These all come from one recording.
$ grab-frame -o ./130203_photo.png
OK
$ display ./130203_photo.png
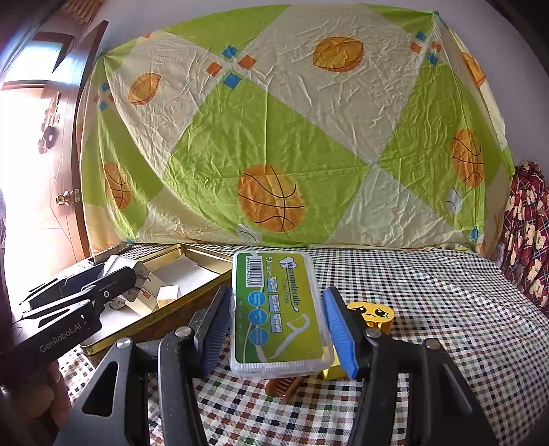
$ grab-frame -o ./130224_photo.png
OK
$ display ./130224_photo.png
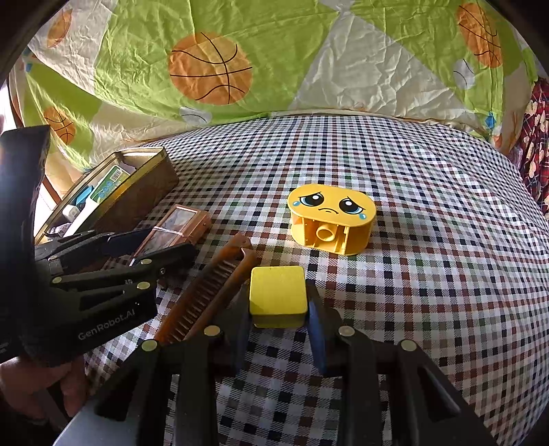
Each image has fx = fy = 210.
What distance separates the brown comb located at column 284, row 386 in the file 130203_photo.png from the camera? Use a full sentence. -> The estimated depth of the brown comb located at column 284, row 386 in the file 130203_photo.png from the camera is 0.154 meters.
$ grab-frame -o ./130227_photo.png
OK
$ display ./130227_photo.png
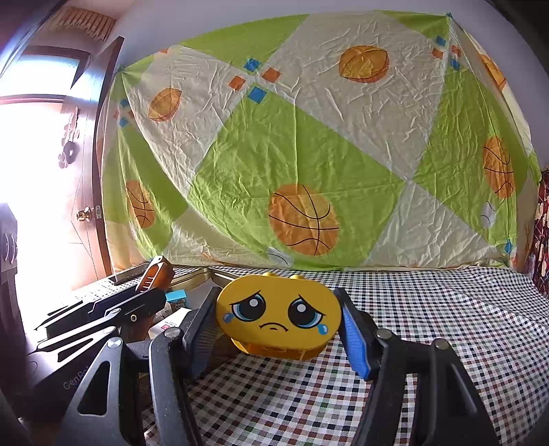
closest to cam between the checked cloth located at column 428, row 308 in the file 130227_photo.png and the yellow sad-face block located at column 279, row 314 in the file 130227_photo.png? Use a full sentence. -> Between the checked cloth located at column 428, row 308 in the file 130227_photo.png and the yellow sad-face block located at column 279, row 314 in the file 130227_photo.png, the lens is nearest to the yellow sad-face block.
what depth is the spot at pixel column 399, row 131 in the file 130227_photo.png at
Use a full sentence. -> The camera is separated from the spot at pixel column 399, row 131 in the file 130227_photo.png by 0.357 meters.
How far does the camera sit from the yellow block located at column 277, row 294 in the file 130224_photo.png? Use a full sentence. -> The yellow block located at column 277, row 294 in the file 130224_photo.png is at a depth of 0.104 meters.
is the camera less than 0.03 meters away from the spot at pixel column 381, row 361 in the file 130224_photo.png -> No
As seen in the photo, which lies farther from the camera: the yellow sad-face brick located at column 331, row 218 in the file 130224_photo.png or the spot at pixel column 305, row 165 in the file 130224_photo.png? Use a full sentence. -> Comparing the yellow sad-face brick located at column 331, row 218 in the file 130224_photo.png with the spot at pixel column 305, row 165 in the file 130224_photo.png, the object at greater depth is the spot at pixel column 305, row 165 in the file 130224_photo.png.
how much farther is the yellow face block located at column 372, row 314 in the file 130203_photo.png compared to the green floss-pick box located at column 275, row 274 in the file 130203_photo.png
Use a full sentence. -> The additional distance from the camera to the yellow face block located at column 372, row 314 in the file 130203_photo.png, beyond the green floss-pick box located at column 275, row 274 in the file 130203_photo.png, is 0.100 meters.
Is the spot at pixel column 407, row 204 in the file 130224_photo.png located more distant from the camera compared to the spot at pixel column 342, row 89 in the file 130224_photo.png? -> No
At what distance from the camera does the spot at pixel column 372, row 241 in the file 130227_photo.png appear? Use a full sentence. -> The distance between the camera and the spot at pixel column 372, row 241 in the file 130227_photo.png comes out to 0.422 meters.
